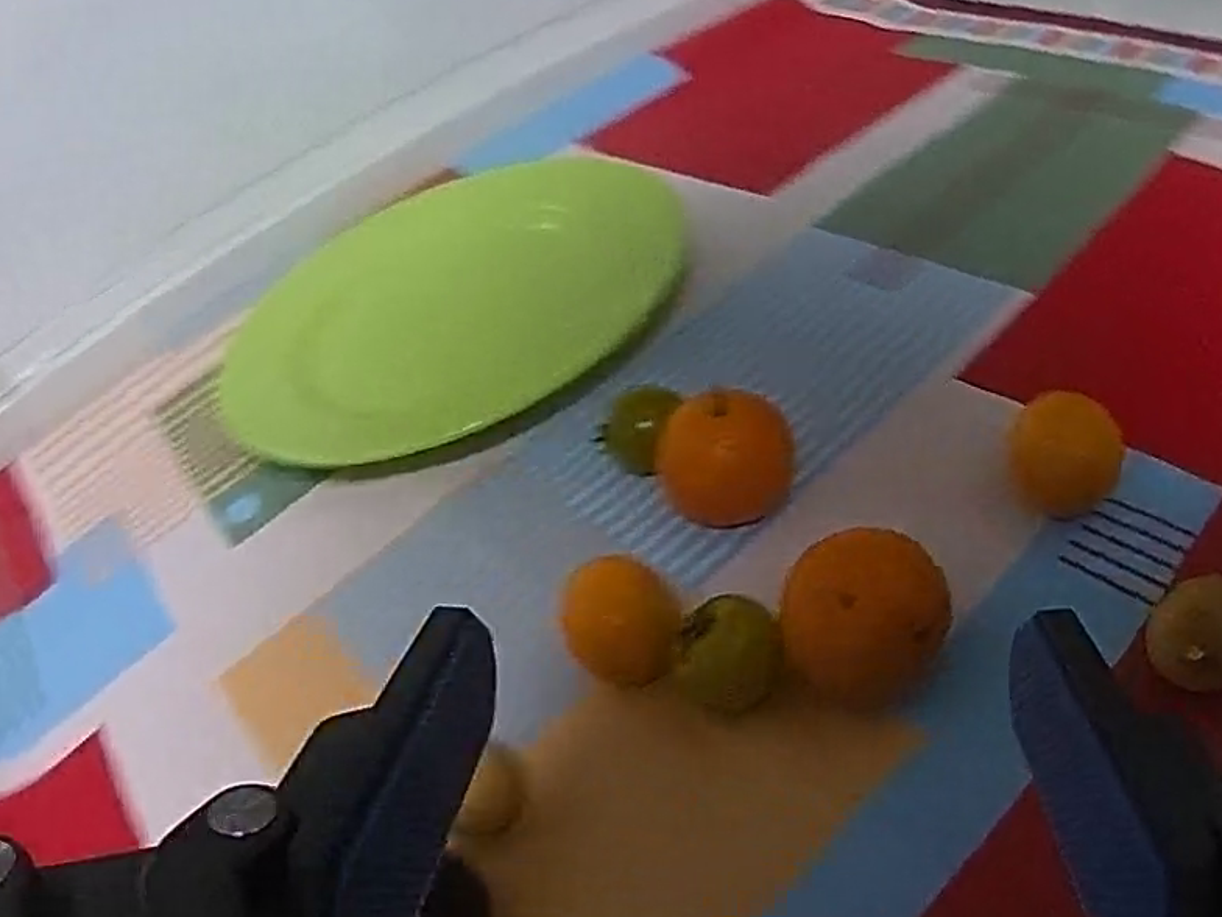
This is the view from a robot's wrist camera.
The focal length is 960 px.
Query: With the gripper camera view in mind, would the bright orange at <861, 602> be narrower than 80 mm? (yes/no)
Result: yes
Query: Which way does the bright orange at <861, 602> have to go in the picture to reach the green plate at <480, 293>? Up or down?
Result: up
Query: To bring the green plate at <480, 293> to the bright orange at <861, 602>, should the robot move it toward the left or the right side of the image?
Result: right
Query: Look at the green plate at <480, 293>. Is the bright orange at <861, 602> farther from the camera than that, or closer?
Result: closer
